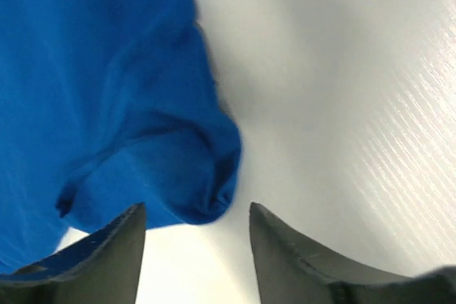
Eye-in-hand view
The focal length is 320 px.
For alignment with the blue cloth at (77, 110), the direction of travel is left.
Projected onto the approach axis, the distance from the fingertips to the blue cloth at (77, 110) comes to 0.068 metres.
